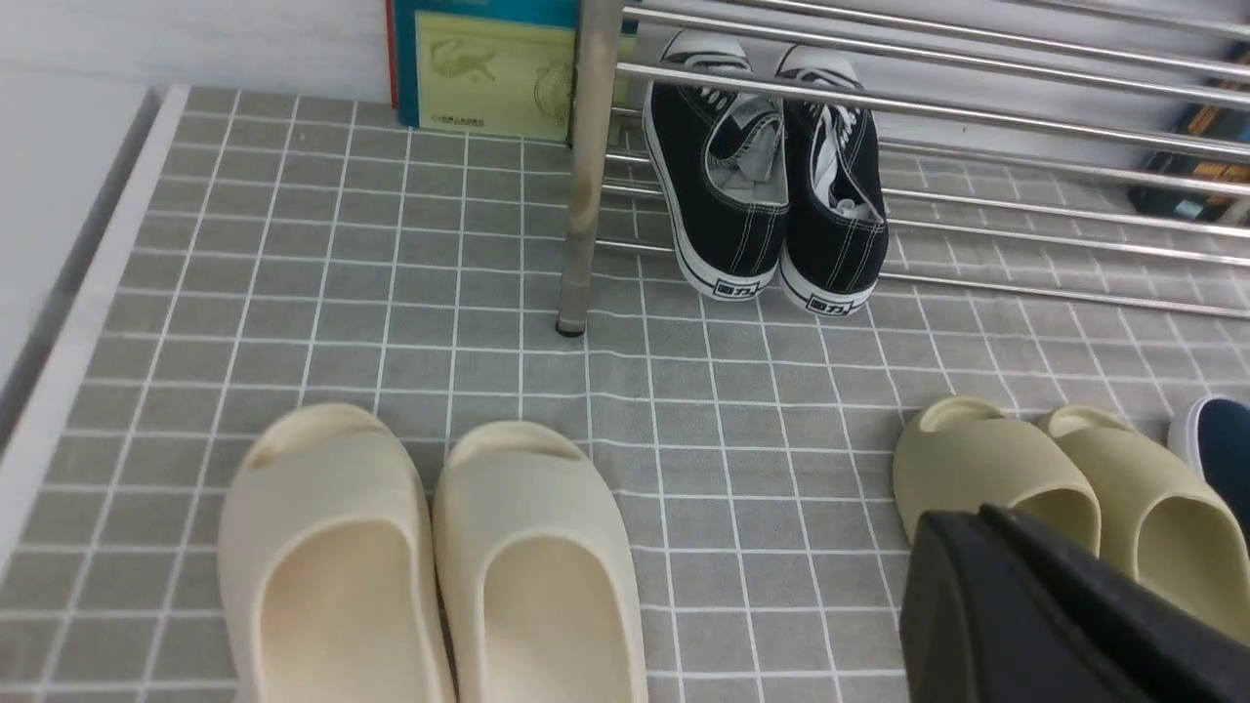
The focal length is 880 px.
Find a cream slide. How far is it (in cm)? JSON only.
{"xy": [527, 636], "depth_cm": 48.5}
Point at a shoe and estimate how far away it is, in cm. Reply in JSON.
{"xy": [714, 130], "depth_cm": 62.1}
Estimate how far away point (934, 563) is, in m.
0.106
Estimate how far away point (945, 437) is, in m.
0.603
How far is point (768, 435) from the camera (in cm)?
63.3
